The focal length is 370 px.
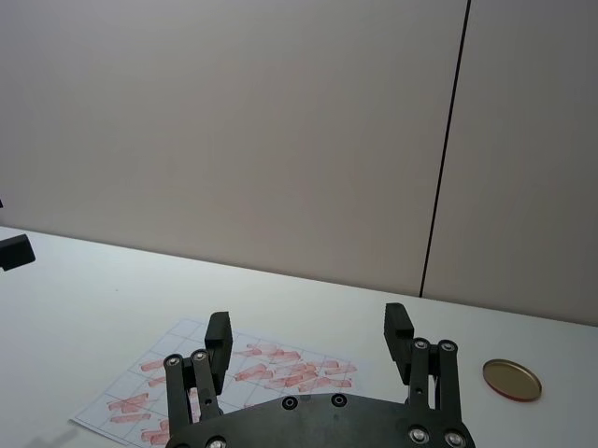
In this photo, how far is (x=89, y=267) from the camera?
0.660m

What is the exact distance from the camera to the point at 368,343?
0.523 m

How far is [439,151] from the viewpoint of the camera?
569 millimetres

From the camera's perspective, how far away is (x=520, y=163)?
54.2 cm

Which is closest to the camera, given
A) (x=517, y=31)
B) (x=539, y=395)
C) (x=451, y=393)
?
(x=451, y=393)

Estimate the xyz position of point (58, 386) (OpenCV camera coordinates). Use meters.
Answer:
(-0.292, 0.196, 0.437)

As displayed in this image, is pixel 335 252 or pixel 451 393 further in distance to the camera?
pixel 335 252

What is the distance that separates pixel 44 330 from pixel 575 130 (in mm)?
798

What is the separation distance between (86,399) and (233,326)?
0.198 meters

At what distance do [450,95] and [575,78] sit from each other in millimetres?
158

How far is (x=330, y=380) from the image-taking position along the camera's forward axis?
0.459 meters

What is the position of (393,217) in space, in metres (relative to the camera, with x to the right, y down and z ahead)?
(0.156, -0.012, 0.618)

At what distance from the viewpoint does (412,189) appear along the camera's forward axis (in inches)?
23.49

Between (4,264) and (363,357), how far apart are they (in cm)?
41.7

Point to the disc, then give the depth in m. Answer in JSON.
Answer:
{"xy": [513, 379], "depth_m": 0.470}

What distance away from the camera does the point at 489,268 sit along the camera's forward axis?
598 mm

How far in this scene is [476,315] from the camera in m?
0.599

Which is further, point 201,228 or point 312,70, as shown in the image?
point 201,228
